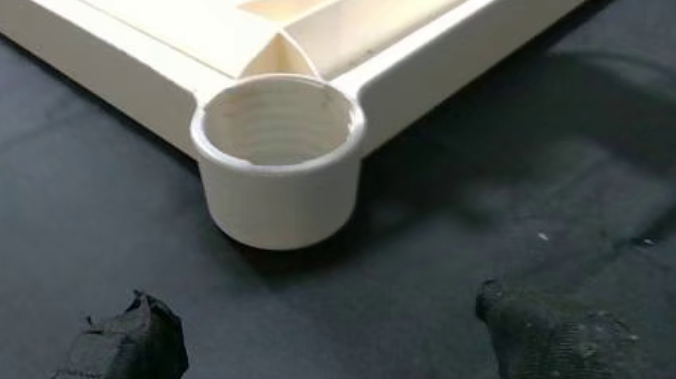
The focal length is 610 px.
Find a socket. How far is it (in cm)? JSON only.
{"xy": [279, 142], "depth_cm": 22.0}
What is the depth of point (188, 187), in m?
0.234
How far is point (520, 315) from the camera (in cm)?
9.3
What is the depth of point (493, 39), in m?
0.261
